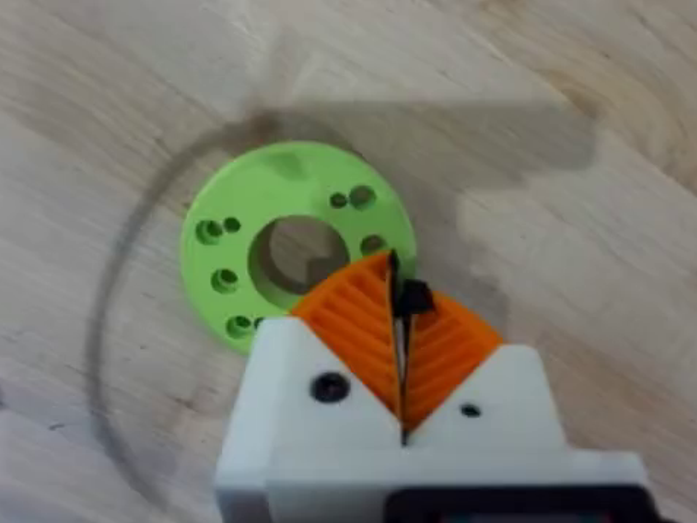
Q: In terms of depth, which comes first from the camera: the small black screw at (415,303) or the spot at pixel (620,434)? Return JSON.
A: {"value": "small black screw at (415,303)"}
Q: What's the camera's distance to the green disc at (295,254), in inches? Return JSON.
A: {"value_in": 9.5}
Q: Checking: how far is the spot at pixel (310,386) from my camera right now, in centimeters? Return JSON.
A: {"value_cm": 14.4}
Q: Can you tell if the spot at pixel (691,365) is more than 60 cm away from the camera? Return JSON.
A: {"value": false}
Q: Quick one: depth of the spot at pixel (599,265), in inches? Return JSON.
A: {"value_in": 9.9}
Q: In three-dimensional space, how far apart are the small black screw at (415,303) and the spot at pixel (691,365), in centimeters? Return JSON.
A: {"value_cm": 18.5}
